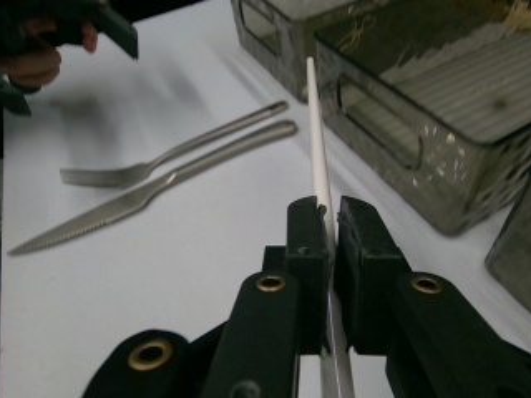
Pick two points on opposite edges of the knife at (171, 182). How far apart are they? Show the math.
Real span ≈ 22.3 cm
Opposite edges: (25, 253), (294, 123)
Apparent span = √((294 - 25)² + (253 - 123)²) = 299 px
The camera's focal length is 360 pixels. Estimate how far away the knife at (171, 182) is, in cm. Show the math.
Distance from the camera = focal length · real span / apparent span = 360 · 22.3 / 299 = 26.8 cm
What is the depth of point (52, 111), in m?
0.373
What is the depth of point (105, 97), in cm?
38.0
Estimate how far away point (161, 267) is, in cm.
23.4
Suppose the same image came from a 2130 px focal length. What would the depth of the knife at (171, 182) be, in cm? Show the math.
Distance from the camera = focal length · real span / apparent span = 2130 · 22.3 / 299 = 158.9 cm
